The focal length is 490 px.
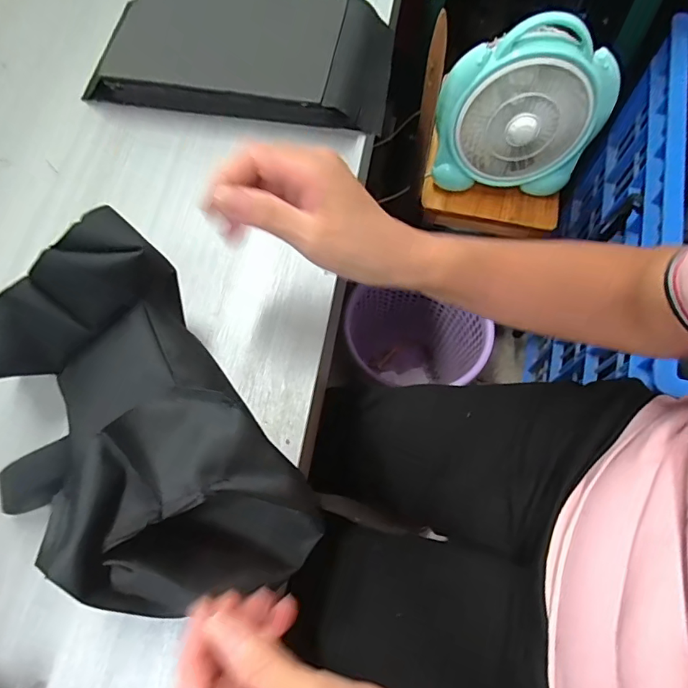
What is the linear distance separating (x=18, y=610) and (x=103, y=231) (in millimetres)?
260

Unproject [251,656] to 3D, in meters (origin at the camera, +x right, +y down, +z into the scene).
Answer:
(-0.046, 0.153, 0.229)

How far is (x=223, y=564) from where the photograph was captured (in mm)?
315

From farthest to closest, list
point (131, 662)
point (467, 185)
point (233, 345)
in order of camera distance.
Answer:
point (467, 185), point (233, 345), point (131, 662)

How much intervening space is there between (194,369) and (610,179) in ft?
2.803

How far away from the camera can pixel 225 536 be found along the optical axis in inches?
12.82

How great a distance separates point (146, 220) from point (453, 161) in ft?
1.731

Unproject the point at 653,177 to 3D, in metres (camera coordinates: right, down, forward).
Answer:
(0.431, -0.232, 0.727)

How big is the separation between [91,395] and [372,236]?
8.34 inches

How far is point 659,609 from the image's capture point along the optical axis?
290 millimetres

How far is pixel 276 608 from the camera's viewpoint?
271 millimetres

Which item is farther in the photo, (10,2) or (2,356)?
(10,2)

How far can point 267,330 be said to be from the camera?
0.409 meters

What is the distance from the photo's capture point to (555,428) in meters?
0.449

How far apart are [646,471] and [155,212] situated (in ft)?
1.517

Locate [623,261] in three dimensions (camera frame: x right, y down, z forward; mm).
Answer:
(205, -60, 378)

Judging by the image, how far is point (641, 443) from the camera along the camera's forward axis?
1.258 ft

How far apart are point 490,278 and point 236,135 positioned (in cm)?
29.3

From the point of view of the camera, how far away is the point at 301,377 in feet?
1.281

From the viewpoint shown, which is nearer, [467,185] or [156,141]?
[156,141]

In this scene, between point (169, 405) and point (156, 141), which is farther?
point (156, 141)

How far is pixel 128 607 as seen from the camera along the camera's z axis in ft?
0.900

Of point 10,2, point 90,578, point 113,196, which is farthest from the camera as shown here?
point 10,2
